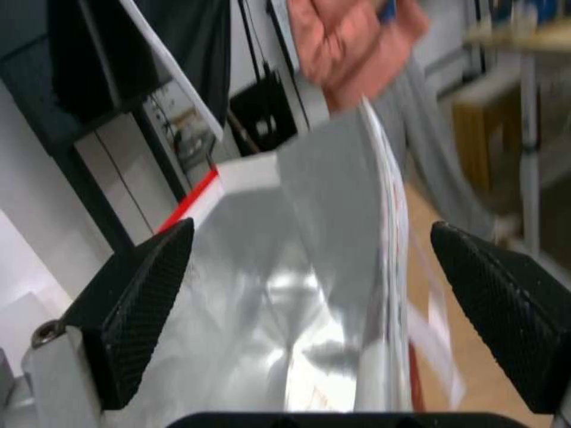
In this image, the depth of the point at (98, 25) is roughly 84.3 centimeters.
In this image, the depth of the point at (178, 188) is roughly 129.1 centimeters.
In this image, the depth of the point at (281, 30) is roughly 216.1 centimeters.
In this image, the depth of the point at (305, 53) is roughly 89.3 centimeters.
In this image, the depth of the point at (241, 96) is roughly 249.5 centimeters.
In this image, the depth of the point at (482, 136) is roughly 153.6 centimeters.
